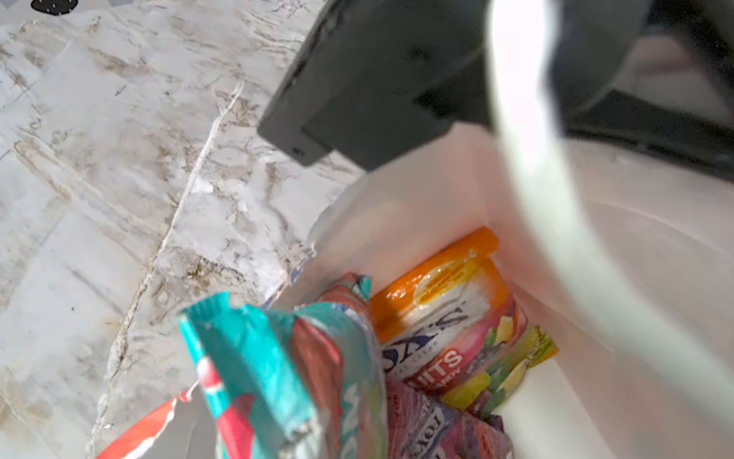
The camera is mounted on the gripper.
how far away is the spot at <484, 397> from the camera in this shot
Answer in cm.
30.1 cm.
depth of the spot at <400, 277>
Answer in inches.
9.4 in.
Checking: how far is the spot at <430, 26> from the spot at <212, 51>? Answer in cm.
52.0 cm.
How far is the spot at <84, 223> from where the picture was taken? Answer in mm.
382 mm.
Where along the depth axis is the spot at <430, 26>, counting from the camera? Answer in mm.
62 mm.
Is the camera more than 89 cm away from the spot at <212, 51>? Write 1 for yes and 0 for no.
0
